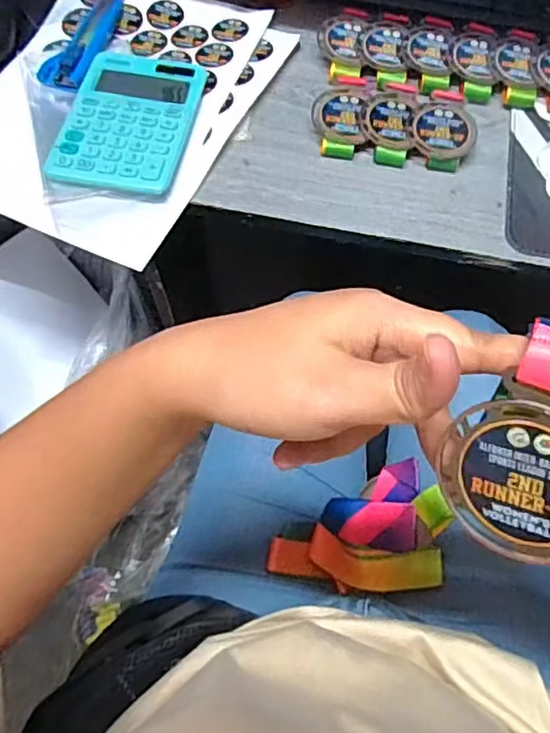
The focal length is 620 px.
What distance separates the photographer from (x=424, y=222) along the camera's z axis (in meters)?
0.504

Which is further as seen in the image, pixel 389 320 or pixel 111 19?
pixel 111 19

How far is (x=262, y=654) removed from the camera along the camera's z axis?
0.368 metres

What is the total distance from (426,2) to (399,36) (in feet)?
0.218

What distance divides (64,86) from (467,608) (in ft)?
1.844

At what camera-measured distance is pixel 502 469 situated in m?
0.227

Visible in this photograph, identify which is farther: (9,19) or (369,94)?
(9,19)

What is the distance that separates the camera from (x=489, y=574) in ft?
1.627

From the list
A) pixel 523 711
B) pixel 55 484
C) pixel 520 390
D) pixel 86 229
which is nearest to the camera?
pixel 520 390

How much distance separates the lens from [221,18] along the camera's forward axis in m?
0.602

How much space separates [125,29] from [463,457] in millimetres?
559

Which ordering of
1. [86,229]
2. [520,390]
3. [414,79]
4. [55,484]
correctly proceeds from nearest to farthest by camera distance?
1. [520,390]
2. [55,484]
3. [86,229]
4. [414,79]

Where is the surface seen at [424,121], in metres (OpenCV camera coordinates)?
(0.132, -0.217, 0.518)

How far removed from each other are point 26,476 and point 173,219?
0.282 metres

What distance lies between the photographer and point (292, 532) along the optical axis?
511 millimetres

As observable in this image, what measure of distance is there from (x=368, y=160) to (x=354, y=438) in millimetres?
344

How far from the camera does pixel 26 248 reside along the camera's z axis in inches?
30.52

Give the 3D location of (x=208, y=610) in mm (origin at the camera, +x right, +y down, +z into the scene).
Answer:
(-44, 166, 458)

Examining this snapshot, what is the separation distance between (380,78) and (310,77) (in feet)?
0.229

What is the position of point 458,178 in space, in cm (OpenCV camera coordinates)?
(16.2, -16.6, 51.9)

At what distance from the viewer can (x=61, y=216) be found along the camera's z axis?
1.644ft

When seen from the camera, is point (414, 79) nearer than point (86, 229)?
No

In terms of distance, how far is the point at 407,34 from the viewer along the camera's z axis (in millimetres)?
563
